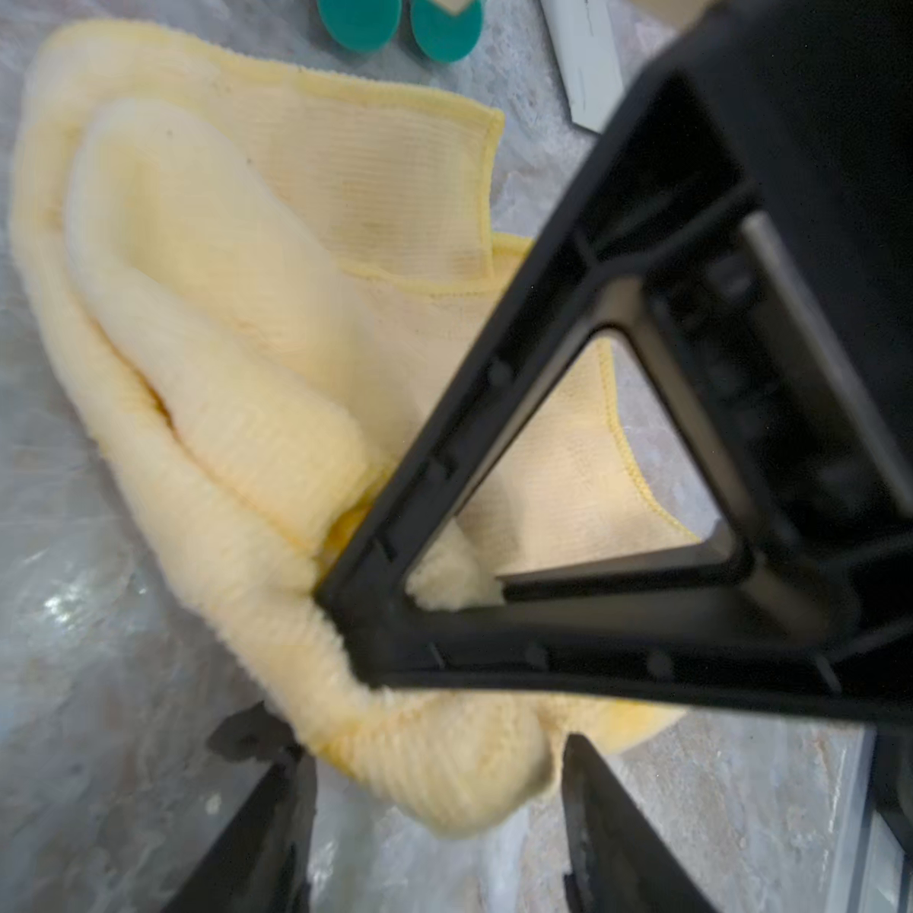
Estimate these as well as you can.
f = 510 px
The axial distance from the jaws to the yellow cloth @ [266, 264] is 0.038m.
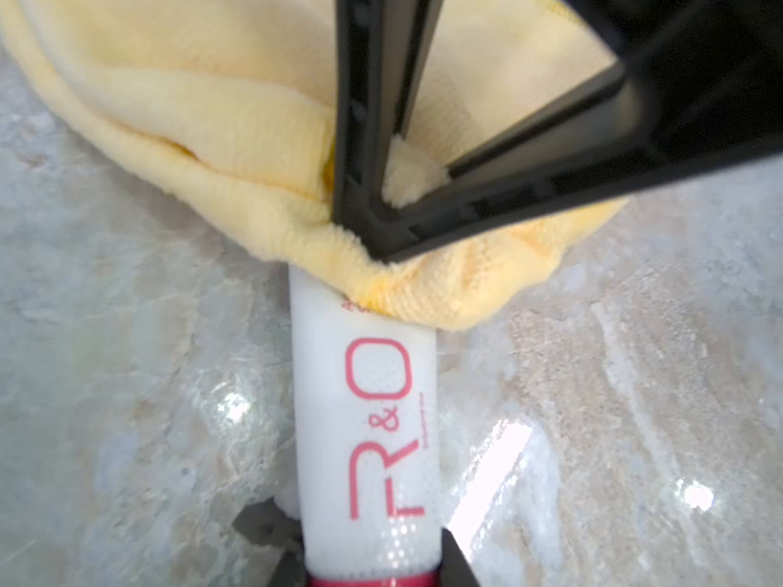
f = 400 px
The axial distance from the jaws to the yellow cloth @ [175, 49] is 0.048m.
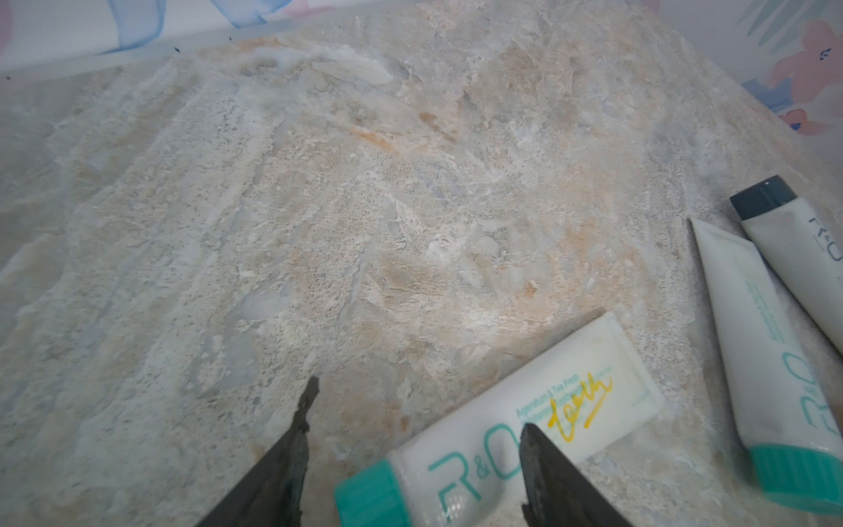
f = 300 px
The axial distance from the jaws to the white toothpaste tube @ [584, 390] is 0.029m.
